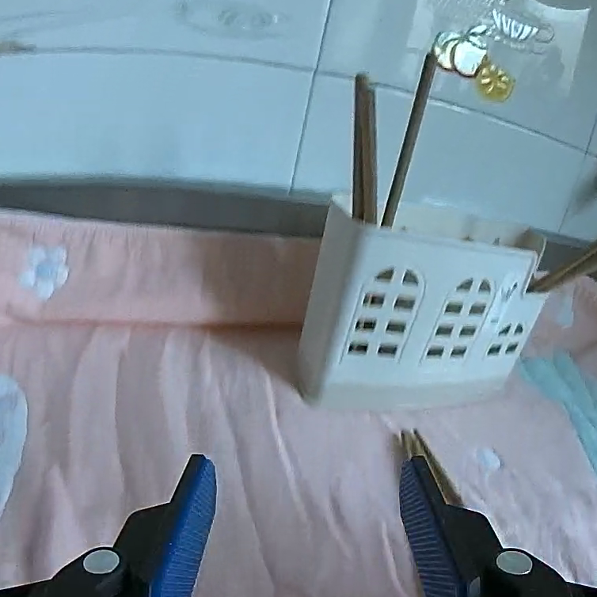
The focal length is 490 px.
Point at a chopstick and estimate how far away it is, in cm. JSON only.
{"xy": [401, 170], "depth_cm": 26.4}
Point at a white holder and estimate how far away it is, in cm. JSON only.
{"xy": [423, 313], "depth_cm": 32.8}
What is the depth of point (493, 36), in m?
0.366
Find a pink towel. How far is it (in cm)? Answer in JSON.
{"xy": [27, 381], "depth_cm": 31.1}
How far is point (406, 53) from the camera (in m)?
0.365
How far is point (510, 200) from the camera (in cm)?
47.9
